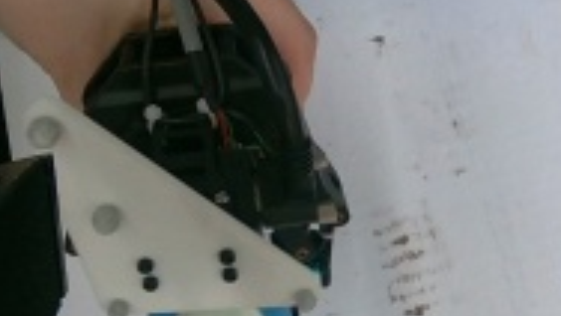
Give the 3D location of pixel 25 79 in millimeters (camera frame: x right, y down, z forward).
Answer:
(-174, -54, 432)

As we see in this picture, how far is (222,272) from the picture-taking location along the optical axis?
17.6cm

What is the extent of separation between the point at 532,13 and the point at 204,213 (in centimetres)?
36.7

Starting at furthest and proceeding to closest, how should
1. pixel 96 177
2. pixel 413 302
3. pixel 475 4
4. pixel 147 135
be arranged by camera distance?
pixel 475 4, pixel 413 302, pixel 147 135, pixel 96 177

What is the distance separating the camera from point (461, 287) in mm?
426

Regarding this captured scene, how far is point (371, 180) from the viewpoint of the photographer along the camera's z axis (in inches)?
17.00

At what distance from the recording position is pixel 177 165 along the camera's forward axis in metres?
0.18

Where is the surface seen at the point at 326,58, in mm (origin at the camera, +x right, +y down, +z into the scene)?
(31, -68, 441)

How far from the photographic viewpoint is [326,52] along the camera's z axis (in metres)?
0.44

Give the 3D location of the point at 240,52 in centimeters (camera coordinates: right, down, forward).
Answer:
(-1.3, -3.3, 20.2)

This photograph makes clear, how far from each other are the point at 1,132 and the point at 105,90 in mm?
293

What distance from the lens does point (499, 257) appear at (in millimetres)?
429

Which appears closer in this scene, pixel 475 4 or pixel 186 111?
pixel 186 111

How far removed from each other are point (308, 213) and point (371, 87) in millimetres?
262

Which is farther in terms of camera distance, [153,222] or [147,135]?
[147,135]

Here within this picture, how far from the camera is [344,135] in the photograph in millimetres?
435

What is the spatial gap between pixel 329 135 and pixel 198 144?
259 millimetres

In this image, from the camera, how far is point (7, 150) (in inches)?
17.64

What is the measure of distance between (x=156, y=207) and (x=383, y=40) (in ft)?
1.04

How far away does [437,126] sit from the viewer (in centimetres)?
43.9

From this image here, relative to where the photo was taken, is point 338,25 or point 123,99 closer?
point 123,99

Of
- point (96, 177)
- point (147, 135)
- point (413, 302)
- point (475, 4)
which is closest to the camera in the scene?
point (96, 177)
